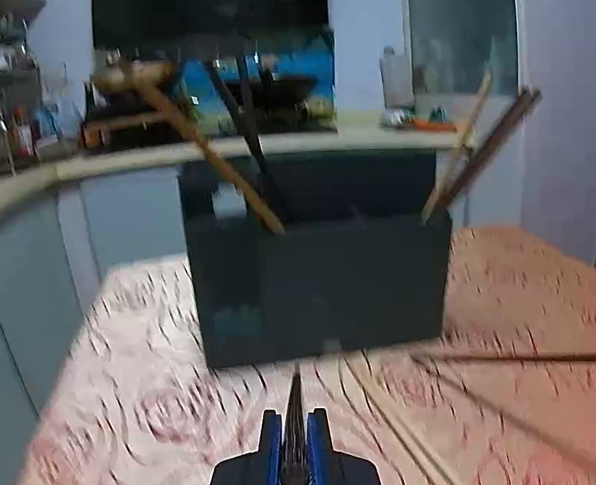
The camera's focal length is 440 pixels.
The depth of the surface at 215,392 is 31.7 cm.
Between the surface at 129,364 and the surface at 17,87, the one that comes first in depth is the surface at 129,364.
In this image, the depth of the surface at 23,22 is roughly 131.9 cm.
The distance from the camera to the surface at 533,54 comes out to 87.3 cm.
